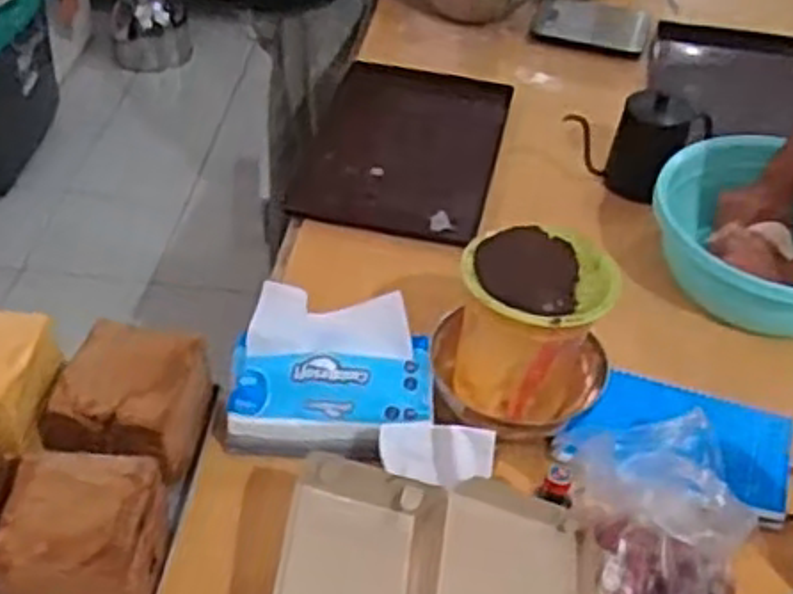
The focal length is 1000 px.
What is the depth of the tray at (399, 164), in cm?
129.5
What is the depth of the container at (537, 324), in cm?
92.3
